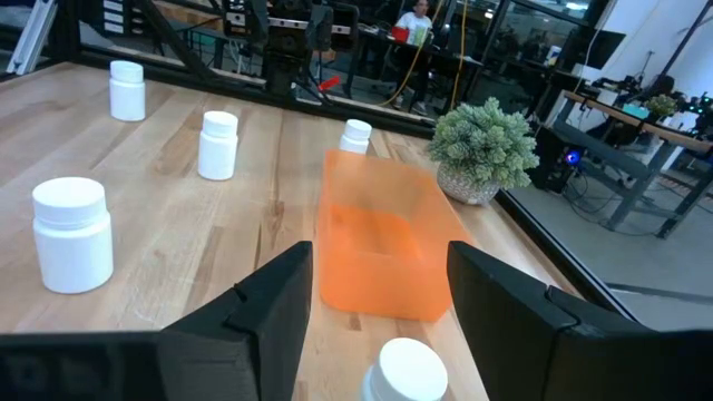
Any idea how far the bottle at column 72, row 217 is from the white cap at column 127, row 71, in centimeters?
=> 31.7 cm.
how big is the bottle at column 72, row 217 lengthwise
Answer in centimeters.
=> 8.1 cm.
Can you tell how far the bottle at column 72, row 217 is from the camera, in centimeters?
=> 22.5 cm.
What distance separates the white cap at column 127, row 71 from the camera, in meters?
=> 0.462 m.
